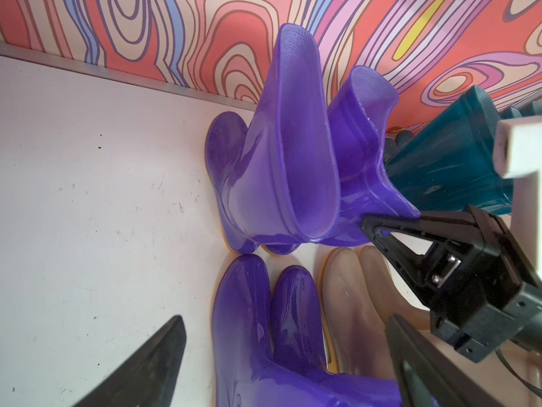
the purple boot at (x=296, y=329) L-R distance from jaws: 1.6 cm to the right
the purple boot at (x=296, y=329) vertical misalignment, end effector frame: 21.5 cm down
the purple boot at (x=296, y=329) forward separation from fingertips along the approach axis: 15.0 cm
